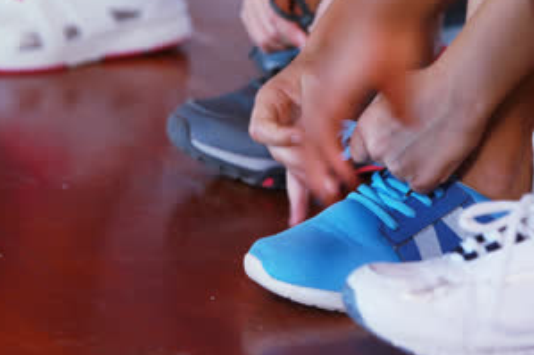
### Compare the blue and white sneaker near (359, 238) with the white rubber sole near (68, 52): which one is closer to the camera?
The closer one is the blue and white sneaker.

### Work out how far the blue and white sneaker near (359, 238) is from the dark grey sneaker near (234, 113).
Approximately 0.233 metres.

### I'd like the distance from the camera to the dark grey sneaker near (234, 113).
Roughly 1.169 metres from the viewpoint.

